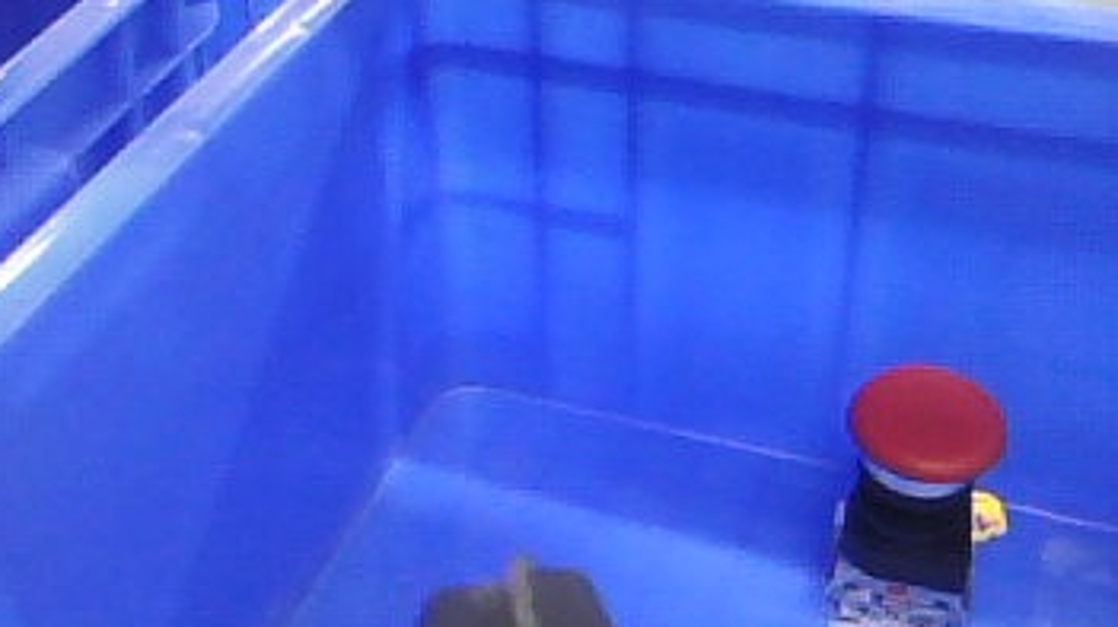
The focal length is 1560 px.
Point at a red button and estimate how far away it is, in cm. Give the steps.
Pixel: (925, 424)
Edge pixels: (848, 424), (1004, 424)
Size in the image = 1004 - 848 = 156 px
Actual size ≈ 3.6 cm
Distance = focal length × actual size / size in the image = 1560 × 3.6 / 156 = 36.0 cm
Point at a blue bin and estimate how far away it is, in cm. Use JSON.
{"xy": [530, 249], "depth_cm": 45.4}
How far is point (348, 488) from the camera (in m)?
0.447
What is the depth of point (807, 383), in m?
0.444
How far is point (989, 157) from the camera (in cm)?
38.2
